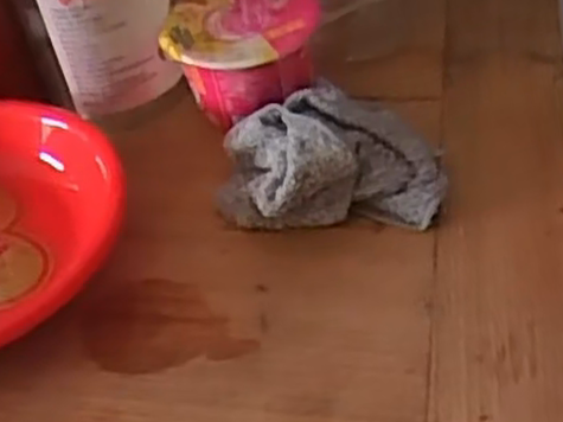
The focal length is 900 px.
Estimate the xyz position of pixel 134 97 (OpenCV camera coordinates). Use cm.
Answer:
(-9.6, -7.5, 59.8)

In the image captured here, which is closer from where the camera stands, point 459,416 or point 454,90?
point 459,416

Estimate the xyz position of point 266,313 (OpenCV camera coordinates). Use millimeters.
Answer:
(-8, 55, 490)

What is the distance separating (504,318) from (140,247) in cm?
21.2

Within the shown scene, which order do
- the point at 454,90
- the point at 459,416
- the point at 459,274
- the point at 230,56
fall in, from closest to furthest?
1. the point at 459,416
2. the point at 459,274
3. the point at 230,56
4. the point at 454,90

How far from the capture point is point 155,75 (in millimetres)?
589

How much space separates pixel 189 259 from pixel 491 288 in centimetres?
17.1

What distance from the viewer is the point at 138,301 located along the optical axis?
0.511m

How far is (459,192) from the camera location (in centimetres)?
51.9

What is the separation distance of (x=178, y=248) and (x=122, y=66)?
5.09 inches

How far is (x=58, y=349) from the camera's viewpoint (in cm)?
49.3

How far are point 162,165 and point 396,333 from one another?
0.645 feet

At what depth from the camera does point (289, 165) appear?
0.493m

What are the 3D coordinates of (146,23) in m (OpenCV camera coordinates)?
(-0.084, -0.118, 0.567)

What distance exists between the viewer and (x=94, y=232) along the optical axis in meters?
0.478

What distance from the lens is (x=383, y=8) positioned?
2.103 feet

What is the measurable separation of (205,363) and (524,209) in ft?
0.657

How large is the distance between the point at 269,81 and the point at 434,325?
0.599 feet

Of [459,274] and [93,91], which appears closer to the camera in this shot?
[459,274]

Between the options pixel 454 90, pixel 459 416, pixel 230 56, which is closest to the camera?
pixel 459 416

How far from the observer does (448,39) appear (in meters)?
0.623

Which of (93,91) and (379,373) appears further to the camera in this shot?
(93,91)

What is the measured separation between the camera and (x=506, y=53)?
24.52 inches
